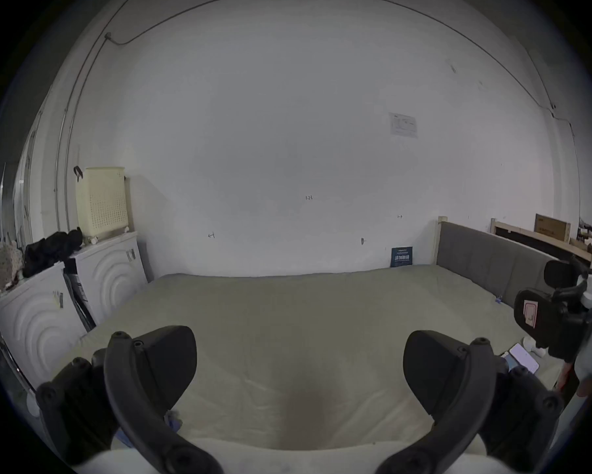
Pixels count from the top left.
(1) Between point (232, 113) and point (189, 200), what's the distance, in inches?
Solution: ~24.6 in
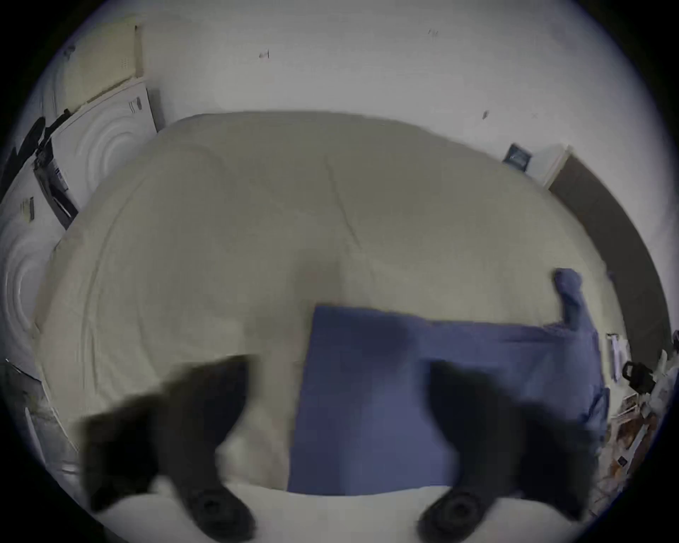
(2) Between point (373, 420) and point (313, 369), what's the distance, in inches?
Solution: ~2.6 in
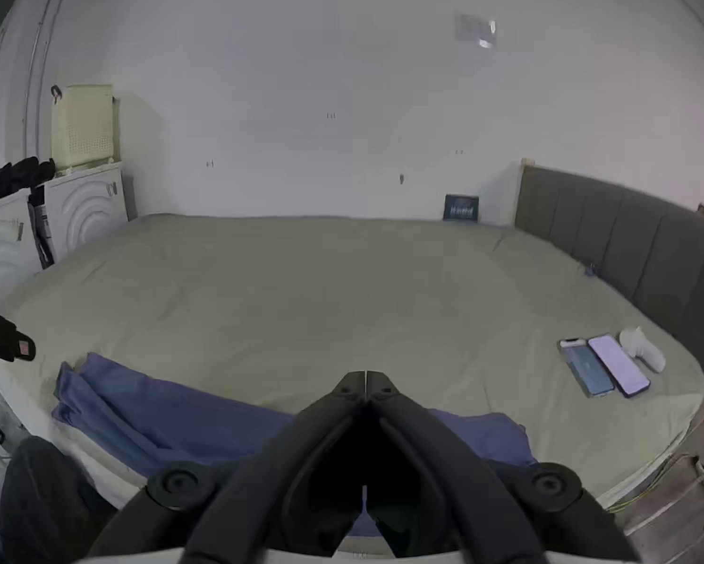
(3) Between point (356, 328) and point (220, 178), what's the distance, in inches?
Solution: ~46.1 in
